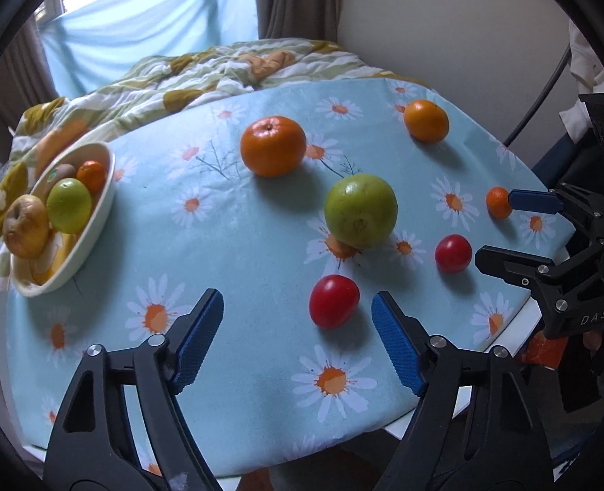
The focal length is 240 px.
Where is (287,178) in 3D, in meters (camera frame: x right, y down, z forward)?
(-0.013, -0.061, 0.209)

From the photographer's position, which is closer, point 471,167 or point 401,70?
point 471,167

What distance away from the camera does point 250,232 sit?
182 millimetres

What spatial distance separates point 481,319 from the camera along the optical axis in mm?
150

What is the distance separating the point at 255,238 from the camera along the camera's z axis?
0.181m

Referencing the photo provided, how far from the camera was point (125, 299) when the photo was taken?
0.491 ft

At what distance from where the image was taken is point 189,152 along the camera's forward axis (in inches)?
8.75

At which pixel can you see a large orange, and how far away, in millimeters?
[273,145], 174 millimeters

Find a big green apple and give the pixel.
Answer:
(361, 210)

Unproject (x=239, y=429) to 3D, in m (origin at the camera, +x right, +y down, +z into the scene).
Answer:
(-0.039, 0.120, 0.116)

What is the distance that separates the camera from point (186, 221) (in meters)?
0.184

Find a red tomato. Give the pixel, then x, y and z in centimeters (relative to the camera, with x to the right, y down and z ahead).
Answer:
[334,306], at (1.9, 3.6, 13.7)

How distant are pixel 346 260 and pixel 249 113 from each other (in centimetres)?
21.4

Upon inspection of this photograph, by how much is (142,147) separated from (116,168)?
0.044 metres

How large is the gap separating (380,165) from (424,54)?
819 millimetres

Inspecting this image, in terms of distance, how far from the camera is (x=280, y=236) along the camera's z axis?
0.597ft

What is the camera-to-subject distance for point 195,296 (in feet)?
0.515

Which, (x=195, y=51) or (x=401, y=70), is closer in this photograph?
(x=401, y=70)

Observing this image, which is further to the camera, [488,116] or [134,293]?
[488,116]

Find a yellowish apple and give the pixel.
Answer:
(26, 226)

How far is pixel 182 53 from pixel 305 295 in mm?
1518

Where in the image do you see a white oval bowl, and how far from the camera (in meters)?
(103,195), 0.150 meters
